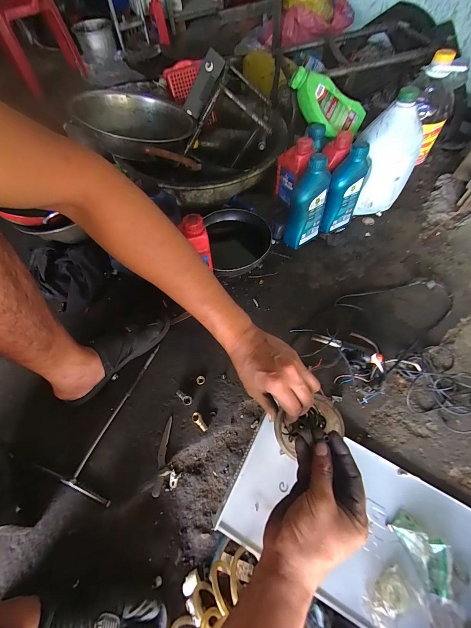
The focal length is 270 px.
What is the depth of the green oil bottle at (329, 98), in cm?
74.4
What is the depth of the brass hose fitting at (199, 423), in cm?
54.9
